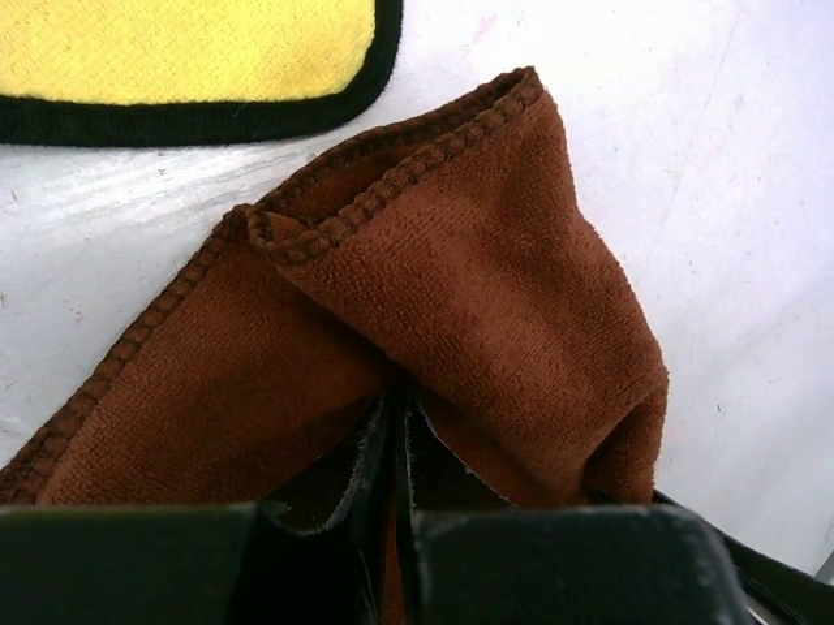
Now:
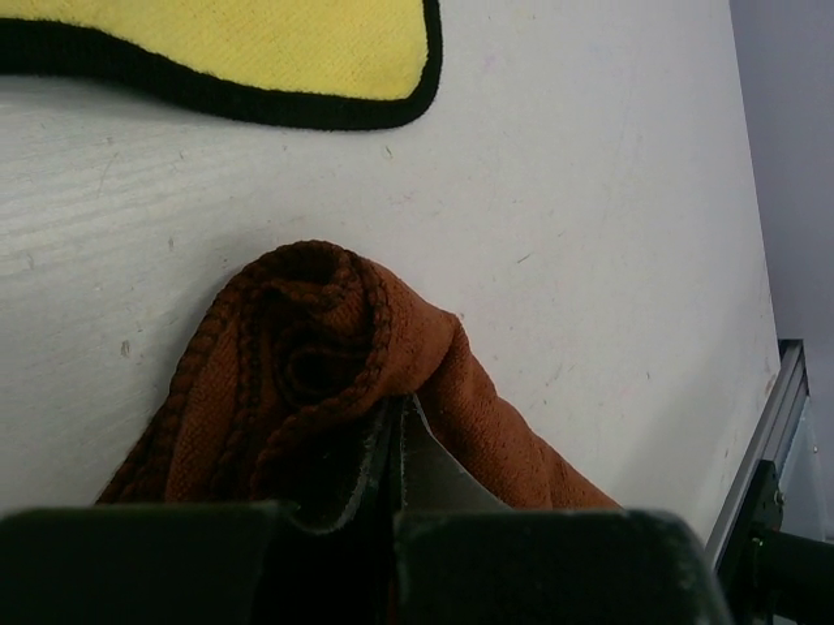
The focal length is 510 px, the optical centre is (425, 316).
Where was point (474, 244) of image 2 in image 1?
hidden
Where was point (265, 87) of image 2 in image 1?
[123, 103]
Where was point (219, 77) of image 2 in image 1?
[50, 98]
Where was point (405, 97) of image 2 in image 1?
[338, 90]
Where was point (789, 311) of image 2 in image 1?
out of view
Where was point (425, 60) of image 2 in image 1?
[370, 39]
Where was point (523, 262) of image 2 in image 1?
hidden
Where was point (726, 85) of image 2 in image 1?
out of view
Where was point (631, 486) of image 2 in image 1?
hidden
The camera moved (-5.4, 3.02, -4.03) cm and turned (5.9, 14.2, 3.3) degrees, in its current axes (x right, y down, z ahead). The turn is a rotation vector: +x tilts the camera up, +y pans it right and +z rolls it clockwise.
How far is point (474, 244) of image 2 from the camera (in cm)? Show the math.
Same point in image 1: hidden, so can't triangulate
Depth by eye ≈ 20.3 cm
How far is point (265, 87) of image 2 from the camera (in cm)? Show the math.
Same point in image 1: (123, 103)
Lens distortion: small
Corrected for the turn = (123, 103) rotated by (-5.9, -14.2, -3.3) degrees = (-77, 149)
Shift in x = -77 - 265 = -342 px
Pixels from centre = -77 - 425 = -502 px
Depth = (focal length × move right - pixels from centre × move ahead) / shift = (510 × (-5.4) - (-502) × (-4.03)) / (-342) = (-2754 - 2023.06) / (-342) = -4777.06 / (-342) = 14.0 cm
